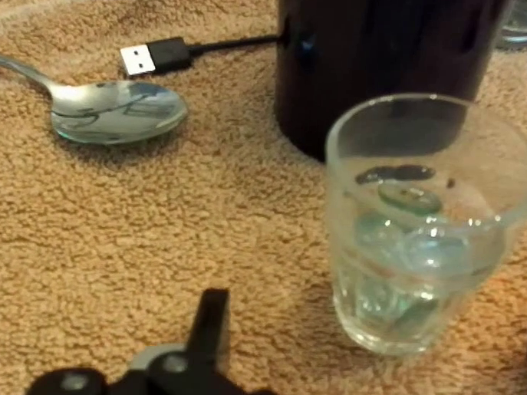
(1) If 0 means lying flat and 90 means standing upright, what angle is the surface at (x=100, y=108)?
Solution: 17°
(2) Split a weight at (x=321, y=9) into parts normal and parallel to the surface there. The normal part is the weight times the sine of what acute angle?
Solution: 0°
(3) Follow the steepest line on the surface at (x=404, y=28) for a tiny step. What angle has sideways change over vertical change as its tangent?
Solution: 1°
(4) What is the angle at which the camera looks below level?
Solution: 45°
